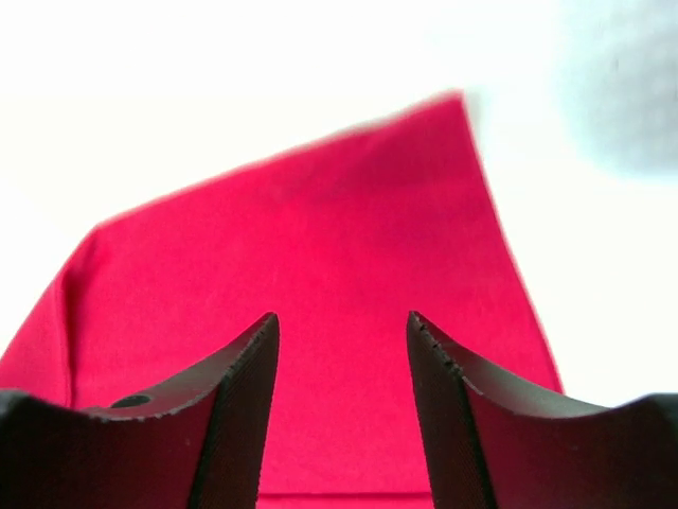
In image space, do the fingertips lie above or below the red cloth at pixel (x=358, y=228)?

below

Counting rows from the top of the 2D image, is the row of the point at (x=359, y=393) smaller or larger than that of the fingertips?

larger

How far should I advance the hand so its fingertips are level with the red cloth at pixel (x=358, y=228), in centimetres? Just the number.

5.8

